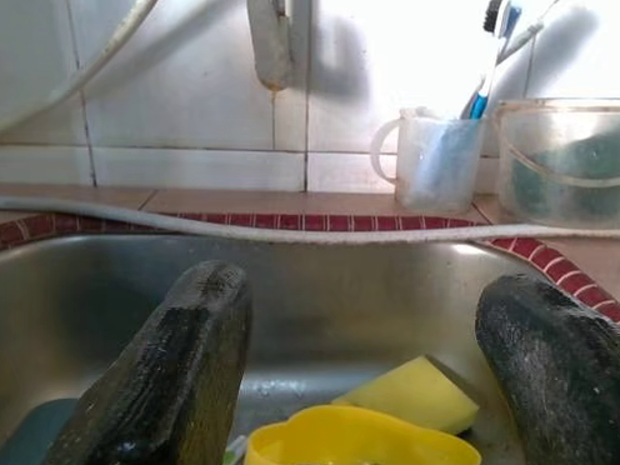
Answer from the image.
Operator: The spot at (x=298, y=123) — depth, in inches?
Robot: Roughly 17.5 in from the viewpoint.
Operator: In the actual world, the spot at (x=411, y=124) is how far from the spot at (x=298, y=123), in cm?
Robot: About 10.4 cm.
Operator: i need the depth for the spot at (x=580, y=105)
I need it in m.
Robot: Approximately 0.337 m.
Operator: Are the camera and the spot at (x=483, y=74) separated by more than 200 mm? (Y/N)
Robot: Y
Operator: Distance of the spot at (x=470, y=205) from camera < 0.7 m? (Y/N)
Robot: Y
